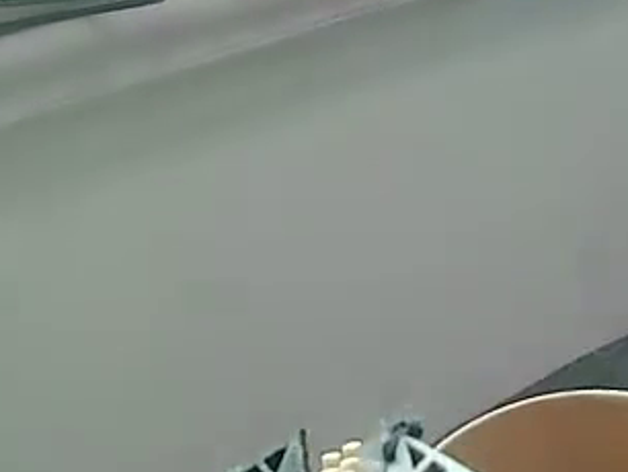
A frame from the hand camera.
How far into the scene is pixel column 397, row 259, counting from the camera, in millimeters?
463mm.

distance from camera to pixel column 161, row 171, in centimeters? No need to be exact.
40cm.

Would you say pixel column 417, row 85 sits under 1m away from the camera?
Yes.

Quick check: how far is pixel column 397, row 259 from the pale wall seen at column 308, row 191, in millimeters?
63mm.

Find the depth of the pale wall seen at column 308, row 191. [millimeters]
430mm.

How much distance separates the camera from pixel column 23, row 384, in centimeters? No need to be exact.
40cm.

